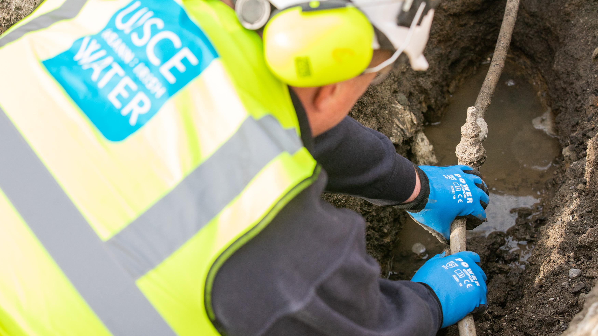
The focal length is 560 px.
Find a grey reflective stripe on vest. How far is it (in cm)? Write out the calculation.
Position in the image: (200, 194)
Edge pixels: (121, 262), (281, 128)
Apparent size = √((281 - 121)² + (262 - 128)²) = 209 px
Physical size ≈ 27.5 cm
Depth = focal length × physical size / apparent size = 560 × 27.5 / 209 = 73.7 cm
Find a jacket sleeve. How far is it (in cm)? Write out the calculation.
Position in the image: (364, 164)
Edge pixels: (319, 135), (411, 193)
Apparent size = √((411 - 319)² + (193 - 135)²) = 109 px
Physical size ≈ 23.1 cm
Depth = focal length × physical size / apparent size = 560 × 23.1 / 109 = 118.7 cm
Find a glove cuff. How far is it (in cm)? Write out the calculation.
Position in the image: (436, 301)
Edge pixels: (424, 282), (443, 322)
Apparent size = √((443 - 424)² + (322 - 282)²) = 44 px
Physical size ≈ 8.4 cm
Depth = focal length × physical size / apparent size = 560 × 8.4 / 44 = 106.9 cm
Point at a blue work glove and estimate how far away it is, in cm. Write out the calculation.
Position in the image: (448, 198)
Edge pixels: (398, 207), (486, 186)
Apparent size = √((486 - 398)² + (207 - 186)²) = 90 px
Physical size ≈ 21.7 cm
Depth = focal length × physical size / apparent size = 560 × 21.7 / 90 = 135.0 cm
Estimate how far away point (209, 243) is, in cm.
73.2
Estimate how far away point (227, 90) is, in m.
0.745
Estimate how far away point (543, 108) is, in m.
1.821
